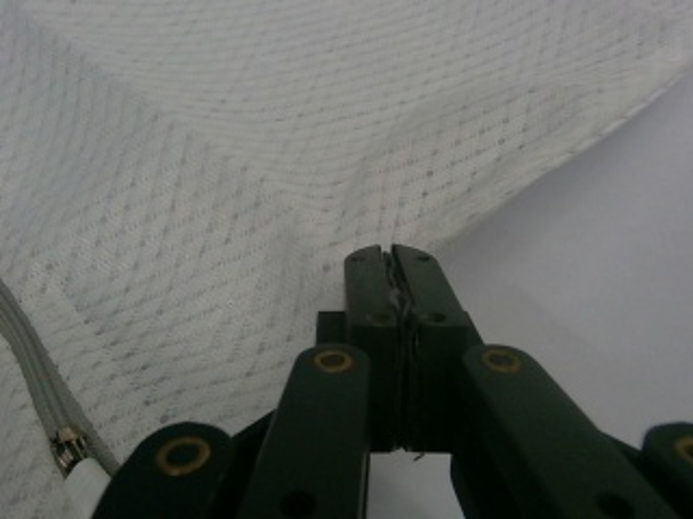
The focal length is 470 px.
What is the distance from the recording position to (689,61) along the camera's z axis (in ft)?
0.57

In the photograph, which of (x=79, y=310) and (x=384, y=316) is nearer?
(x=384, y=316)

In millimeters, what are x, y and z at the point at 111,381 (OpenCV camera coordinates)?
(-65, 34, 129)

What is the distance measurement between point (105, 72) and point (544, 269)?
0.18 meters

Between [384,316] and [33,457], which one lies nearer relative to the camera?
[384,316]

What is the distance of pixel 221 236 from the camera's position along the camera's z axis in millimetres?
158

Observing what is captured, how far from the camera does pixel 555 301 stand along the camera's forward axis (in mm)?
147

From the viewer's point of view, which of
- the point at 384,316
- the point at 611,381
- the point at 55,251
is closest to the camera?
the point at 384,316

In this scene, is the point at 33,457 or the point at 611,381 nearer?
the point at 33,457

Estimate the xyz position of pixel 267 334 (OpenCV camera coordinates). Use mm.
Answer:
(-23, 22, 140)

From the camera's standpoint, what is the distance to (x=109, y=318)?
0.476 feet

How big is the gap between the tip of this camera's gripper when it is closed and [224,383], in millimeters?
55

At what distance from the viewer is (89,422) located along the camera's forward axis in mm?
118

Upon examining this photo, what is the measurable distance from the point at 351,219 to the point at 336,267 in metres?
0.02

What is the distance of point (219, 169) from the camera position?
0.550 feet

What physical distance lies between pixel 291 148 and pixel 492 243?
80 millimetres

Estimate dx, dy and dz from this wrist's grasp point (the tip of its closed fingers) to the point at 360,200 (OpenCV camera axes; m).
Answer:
(-0.004, -0.026, 0.041)

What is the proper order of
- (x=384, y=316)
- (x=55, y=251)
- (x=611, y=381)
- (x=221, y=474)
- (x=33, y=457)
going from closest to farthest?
(x=221, y=474)
(x=384, y=316)
(x=33, y=457)
(x=611, y=381)
(x=55, y=251)

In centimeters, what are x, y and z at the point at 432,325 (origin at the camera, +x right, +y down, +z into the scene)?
(1.4, 1.1, 7.9)

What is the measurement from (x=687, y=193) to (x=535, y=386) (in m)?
0.14

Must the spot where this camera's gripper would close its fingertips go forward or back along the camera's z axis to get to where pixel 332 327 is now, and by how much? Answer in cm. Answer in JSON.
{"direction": "back", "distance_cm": 2.0}

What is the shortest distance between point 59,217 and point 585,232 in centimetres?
18.2

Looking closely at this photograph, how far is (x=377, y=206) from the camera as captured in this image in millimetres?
148

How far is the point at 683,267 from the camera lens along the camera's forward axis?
15.0cm

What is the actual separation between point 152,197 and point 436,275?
114 millimetres

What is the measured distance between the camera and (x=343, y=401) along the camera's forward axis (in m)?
0.07

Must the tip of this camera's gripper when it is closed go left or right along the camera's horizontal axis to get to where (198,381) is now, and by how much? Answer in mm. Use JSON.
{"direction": "left", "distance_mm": 50}
